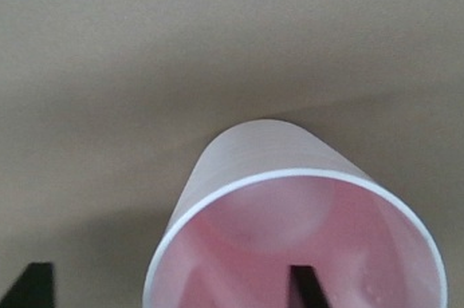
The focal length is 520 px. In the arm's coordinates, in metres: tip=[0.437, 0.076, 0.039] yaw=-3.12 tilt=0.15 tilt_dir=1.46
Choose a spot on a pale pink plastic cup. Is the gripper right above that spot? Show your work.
Pale pink plastic cup: pixel (272, 201)
Spot straight below the gripper: (171, 286)
Error right in the image ≈ 0.037 m
Error up in the image ≈ 0.005 m
Image right, in the arm's axes = (cos(yaw), sin(yaw)) = (cos(-3.12), sin(-3.12)) = (-1.000, -0.022)
Image up, in the arm's axes = (-sin(yaw), cos(yaw)) = (0.022, -1.000)
Move = error right × image right + error up × image up = 0.037 × (-1.000, -0.022) + 0.005 × (0.022, -1.000) = (-0.037, -0.006) m
Target = tip + move = (0.437, 0.076) + (-0.037, -0.006) = (0.400, 0.070) m
Distance to move = √((-0.037)² + (-0.006)²) = 0.037 m
Lined up (within 0.02 m)? 0.037 ≥ 0.02, so no
